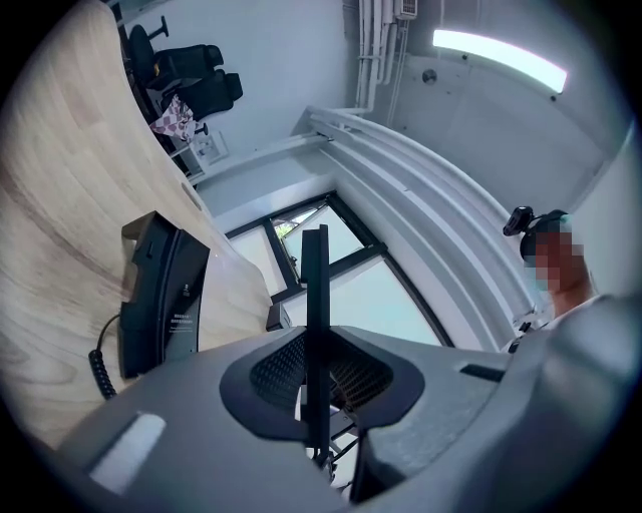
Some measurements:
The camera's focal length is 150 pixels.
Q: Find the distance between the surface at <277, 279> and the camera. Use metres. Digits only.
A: 1.326
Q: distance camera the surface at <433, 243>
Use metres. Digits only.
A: 1.079
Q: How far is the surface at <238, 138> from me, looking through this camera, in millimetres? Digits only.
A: 1669
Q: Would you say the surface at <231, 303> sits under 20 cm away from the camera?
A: no
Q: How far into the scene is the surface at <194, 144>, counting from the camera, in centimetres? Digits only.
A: 118.4
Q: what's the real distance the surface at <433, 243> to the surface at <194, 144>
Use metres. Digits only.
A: 2.602
